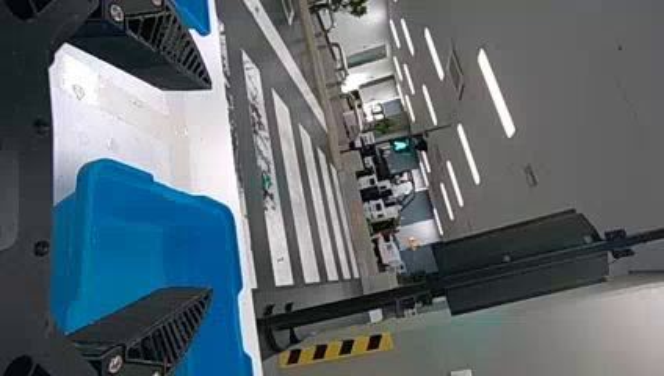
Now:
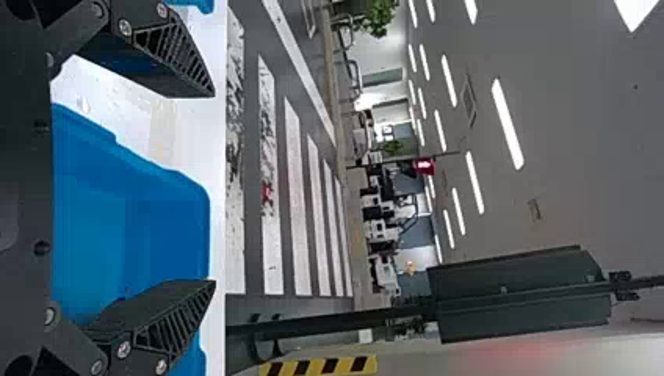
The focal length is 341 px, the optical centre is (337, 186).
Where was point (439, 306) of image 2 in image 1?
[446, 280]
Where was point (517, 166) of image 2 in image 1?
[509, 135]
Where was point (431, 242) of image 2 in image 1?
[430, 216]
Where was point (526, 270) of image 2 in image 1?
[527, 238]
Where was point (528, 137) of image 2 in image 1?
[517, 104]
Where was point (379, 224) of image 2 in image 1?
[378, 204]
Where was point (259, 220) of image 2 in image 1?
[262, 214]
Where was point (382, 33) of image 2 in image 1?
[363, 11]
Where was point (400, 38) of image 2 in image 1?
[380, 14]
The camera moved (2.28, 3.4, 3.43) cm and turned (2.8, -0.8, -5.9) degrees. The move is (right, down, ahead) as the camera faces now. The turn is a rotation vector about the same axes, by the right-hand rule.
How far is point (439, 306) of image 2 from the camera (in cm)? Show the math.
Match in image 1: (446, 280)
Lens distortion: small
With the camera's turn undone = (446, 280) rotated by (-2.8, 0.8, 5.9) degrees = (442, 310)
Parallax in y = 310 - 306 = 4 px, too small to triangulate
Depth by eye ~ 144.7 cm
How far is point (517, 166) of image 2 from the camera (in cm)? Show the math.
Match in image 1: (509, 135)
Lens distortion: small
With the camera's turn undone = (509, 135) rotated by (-2.8, 0.8, 5.9) degrees = (518, 170)
Parallax in y = 170 - 166 = 4 px, too small to triangulate
Depth by eye ~ 429.1 cm
